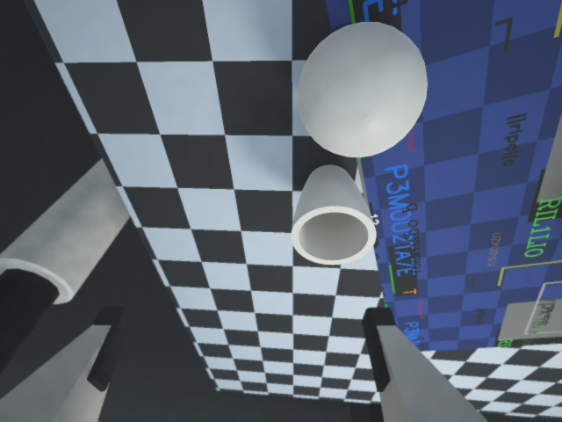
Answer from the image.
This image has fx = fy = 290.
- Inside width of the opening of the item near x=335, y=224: 2 in
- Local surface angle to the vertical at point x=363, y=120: 84°
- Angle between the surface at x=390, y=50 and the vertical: 38°
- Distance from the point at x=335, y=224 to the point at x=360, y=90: 5 in
